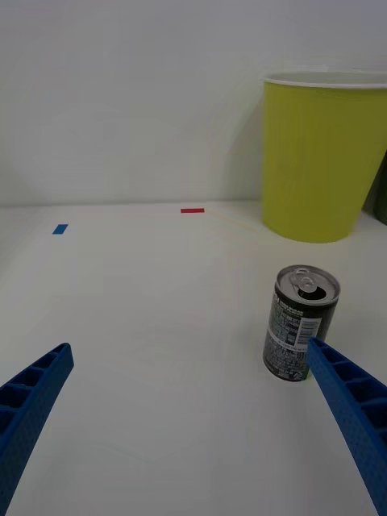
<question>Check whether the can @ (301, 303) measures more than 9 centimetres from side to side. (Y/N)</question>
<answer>N</answer>
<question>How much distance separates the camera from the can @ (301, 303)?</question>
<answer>roughly 24.8 centimetres</answer>
